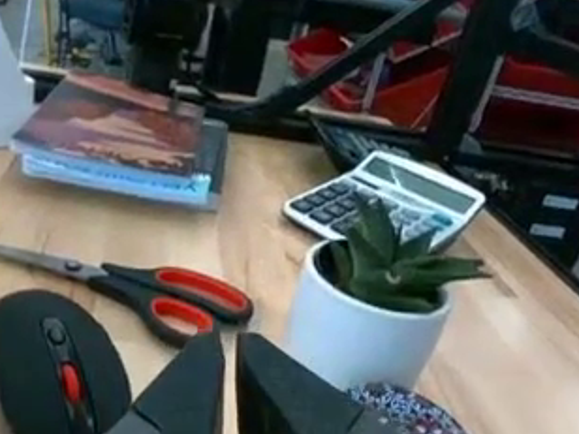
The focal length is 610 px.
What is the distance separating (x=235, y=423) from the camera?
92 mm

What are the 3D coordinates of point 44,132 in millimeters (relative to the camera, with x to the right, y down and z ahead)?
(-212, -74, 502)

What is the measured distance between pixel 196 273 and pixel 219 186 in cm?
13.9

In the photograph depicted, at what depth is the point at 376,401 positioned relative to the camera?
28.4 cm

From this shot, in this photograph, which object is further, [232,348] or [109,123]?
[109,123]

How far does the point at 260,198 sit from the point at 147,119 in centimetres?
14.6

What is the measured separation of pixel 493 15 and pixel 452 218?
1.021ft

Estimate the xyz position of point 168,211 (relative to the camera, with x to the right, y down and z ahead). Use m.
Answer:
(-0.099, -0.005, 0.488)

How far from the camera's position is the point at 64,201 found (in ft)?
1.509

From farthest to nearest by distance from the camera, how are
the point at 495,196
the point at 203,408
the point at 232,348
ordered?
the point at 495,196 > the point at 232,348 > the point at 203,408

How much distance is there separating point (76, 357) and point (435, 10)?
0.643 metres

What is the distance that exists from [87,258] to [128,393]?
0.151 meters

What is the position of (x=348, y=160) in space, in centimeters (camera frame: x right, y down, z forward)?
(5.7, -5.7, 65.1)

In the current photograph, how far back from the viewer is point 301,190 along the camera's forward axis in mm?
599

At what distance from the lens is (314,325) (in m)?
0.307

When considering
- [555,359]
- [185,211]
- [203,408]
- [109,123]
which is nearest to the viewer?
[203,408]

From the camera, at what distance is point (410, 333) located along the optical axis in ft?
0.972

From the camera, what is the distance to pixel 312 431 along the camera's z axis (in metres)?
0.070

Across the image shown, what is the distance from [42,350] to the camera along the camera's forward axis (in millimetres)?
258

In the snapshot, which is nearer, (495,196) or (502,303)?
(502,303)

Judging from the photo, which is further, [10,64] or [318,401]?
[10,64]

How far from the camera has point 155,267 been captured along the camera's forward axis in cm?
41.0

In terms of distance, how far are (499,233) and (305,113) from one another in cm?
26.1
